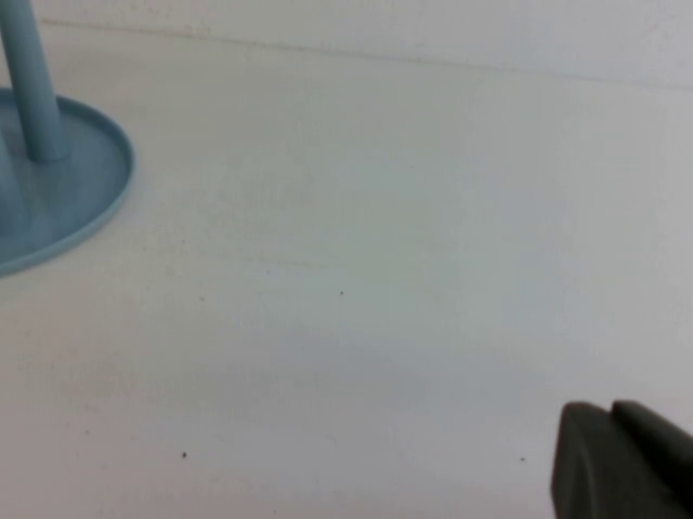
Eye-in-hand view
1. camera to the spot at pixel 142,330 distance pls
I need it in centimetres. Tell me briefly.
Seen from the camera, the spot at pixel 142,330 lies at a depth of 31.4 cm.
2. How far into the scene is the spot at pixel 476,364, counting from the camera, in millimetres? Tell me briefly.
The distance from the camera to the spot at pixel 476,364 is 319 mm.
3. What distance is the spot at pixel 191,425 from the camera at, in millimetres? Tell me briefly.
From the lens, the spot at pixel 191,425 is about 278 mm away.
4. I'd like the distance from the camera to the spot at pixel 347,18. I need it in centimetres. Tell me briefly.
From the viewpoint of this photo, the spot at pixel 347,18 is 55.9 cm away.
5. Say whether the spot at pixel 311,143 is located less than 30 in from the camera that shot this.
Yes
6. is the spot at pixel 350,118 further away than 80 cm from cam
No
